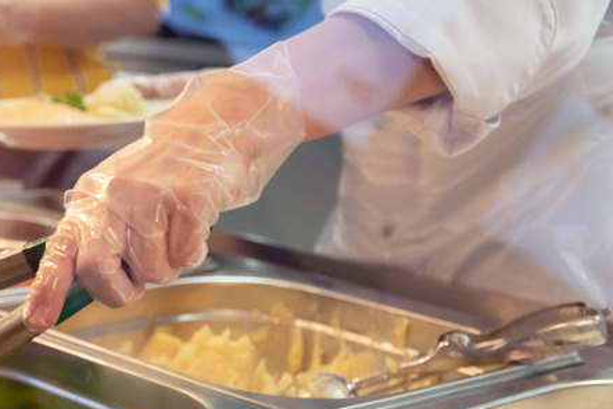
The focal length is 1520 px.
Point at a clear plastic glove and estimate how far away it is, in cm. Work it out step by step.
Pixel: (172, 185)
Endpoints: (28, 320), (294, 74)
Span in the image = sqrt((294 - 28)**2 + (320 - 74)**2) = 362 px
Real span ~ 21.1 cm
Distance = focal length * real span / span in the image = 1520 * 21.1 / 362 = 88.6 cm
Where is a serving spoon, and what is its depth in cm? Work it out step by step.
Pixel: (477, 350)
Endpoints: (311, 394), (602, 319)
Span in the image = sqrt((602 - 311)**2 + (394 - 319)**2) = 301 px
Real span ~ 19.9 cm
Distance = focal length * real span / span in the image = 1520 * 19.9 / 301 = 100.5 cm
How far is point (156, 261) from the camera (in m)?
0.869
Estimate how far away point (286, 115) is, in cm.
90.8
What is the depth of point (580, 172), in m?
1.179
